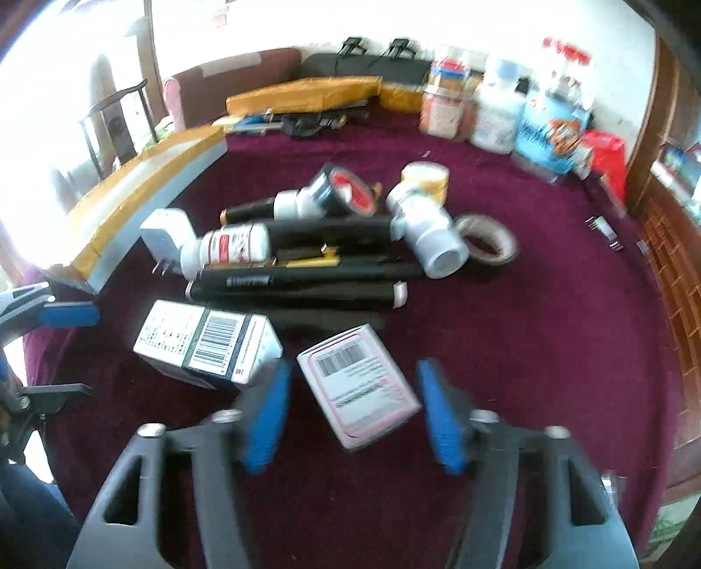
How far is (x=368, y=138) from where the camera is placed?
34.4 centimetres

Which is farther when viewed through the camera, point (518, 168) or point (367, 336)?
point (518, 168)

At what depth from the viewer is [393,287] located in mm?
163

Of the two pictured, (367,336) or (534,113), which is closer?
(367,336)

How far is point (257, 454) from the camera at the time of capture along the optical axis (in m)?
0.068

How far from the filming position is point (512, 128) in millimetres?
306

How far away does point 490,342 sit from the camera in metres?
0.154

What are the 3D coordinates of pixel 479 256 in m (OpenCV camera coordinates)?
(0.091, -0.028, 0.175)

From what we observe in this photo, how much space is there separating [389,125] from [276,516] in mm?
505

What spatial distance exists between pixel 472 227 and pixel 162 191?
317 mm

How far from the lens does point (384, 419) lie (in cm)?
9.8

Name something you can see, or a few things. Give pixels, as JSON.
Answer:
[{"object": "dark wooden chair", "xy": [114, 122]}]

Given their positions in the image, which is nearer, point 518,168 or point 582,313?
point 582,313

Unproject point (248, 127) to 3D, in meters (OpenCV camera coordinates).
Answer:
(-0.180, -0.294, 0.378)

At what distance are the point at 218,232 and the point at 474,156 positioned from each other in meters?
0.355

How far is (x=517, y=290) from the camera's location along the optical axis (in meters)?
0.180

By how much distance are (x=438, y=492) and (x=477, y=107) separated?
0.471 meters

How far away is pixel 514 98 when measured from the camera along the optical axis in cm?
27.4
